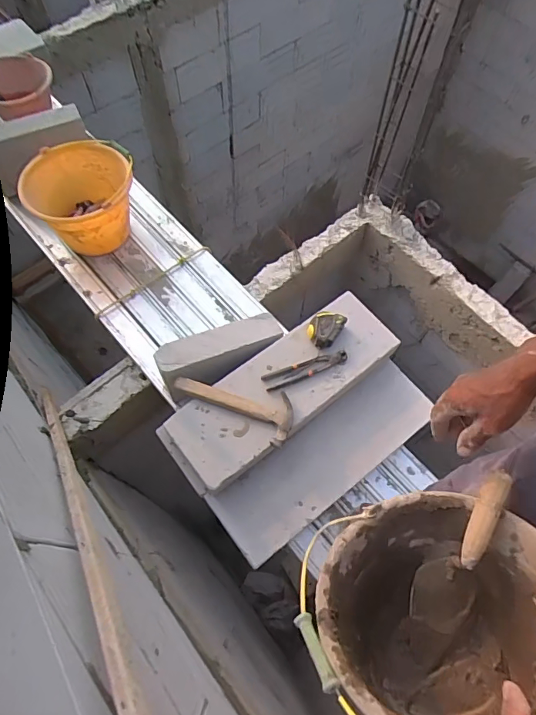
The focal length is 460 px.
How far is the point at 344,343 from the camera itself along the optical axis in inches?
43.84

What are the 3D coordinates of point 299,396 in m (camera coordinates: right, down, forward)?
(0.073, 0.091, 1.062)

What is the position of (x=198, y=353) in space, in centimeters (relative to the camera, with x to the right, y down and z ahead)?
(-16.3, -1.0, 106.7)

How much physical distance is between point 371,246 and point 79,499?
119.4 cm

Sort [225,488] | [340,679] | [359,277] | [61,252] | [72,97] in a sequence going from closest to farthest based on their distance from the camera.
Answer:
1. [340,679]
2. [225,488]
3. [61,252]
4. [359,277]
5. [72,97]

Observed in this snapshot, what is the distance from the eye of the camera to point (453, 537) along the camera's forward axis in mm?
631

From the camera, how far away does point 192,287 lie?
1.347m

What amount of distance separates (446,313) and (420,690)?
1108 millimetres

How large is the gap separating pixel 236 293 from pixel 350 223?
0.474 metres

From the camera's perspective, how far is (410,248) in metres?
1.454

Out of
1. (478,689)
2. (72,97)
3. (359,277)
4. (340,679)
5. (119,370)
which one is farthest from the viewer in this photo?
(72,97)

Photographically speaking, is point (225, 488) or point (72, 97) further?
point (72, 97)

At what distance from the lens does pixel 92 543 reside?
614mm

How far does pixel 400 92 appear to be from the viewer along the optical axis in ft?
3.731

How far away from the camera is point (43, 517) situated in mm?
640

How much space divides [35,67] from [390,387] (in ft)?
5.229

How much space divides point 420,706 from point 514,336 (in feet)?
3.473

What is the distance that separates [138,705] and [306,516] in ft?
2.201

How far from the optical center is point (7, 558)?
0.485 m

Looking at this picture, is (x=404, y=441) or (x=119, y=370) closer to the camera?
(x=404, y=441)

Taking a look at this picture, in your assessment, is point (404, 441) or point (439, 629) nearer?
point (439, 629)

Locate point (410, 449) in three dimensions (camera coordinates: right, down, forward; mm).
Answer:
(361, 234, 1155)

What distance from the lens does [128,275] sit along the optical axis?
1366 millimetres
